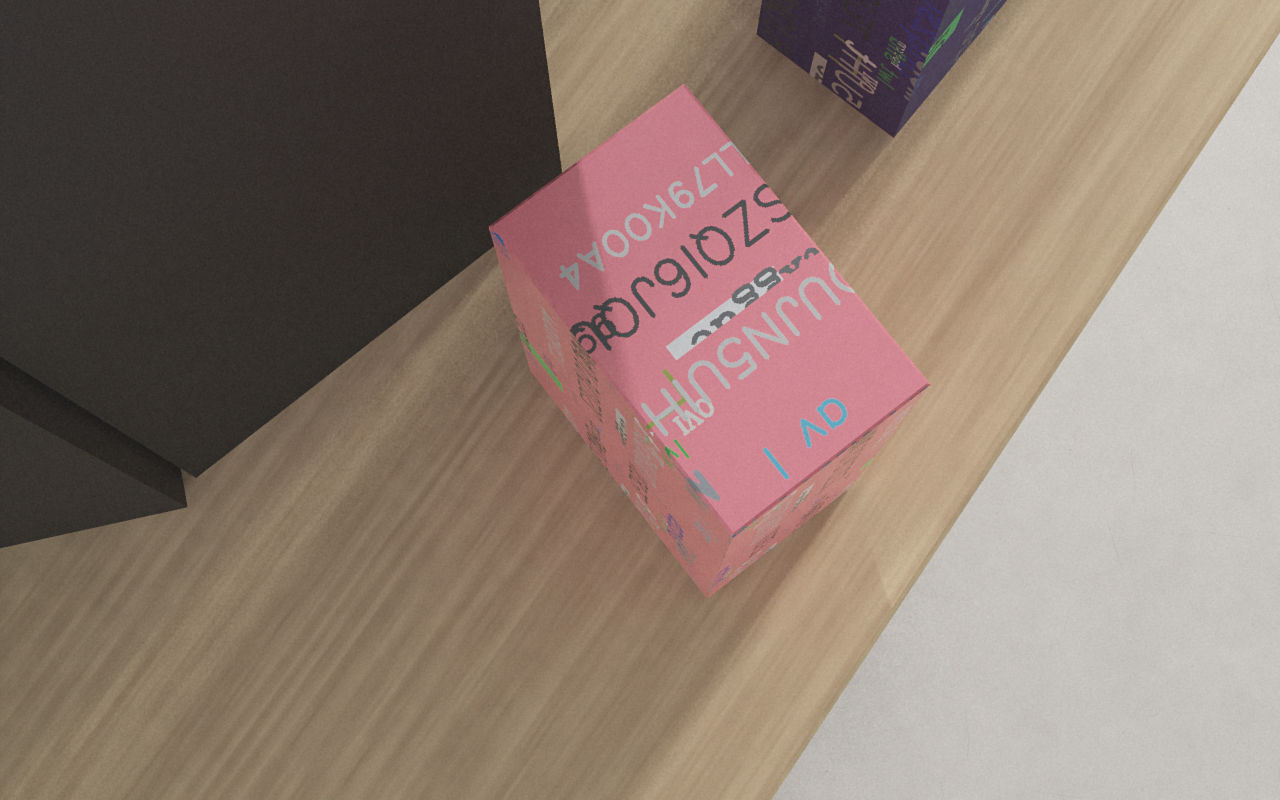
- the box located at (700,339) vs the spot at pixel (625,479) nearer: The box located at (700,339)
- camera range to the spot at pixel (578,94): 61.6 cm
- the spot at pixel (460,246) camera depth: 58.0 cm
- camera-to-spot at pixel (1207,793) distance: 144.9 cm
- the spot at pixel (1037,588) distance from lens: 148.2 cm
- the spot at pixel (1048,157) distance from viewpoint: 61.2 cm
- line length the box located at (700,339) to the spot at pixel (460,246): 17.4 cm
